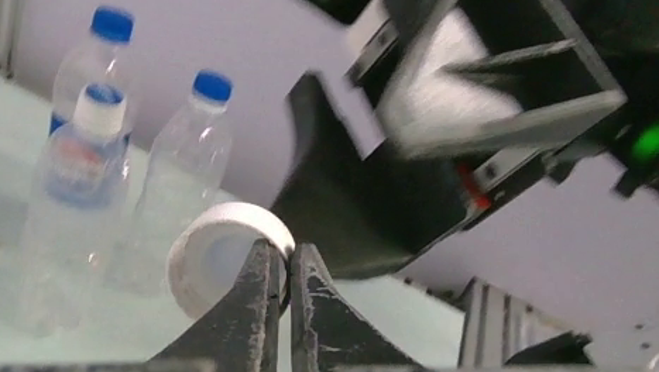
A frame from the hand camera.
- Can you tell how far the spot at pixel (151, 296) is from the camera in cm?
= 54.6
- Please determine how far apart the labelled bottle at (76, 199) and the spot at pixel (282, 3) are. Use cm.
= 39.5
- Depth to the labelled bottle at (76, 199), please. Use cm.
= 42.2
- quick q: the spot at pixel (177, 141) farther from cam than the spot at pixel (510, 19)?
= yep
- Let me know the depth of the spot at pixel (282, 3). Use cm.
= 72.0
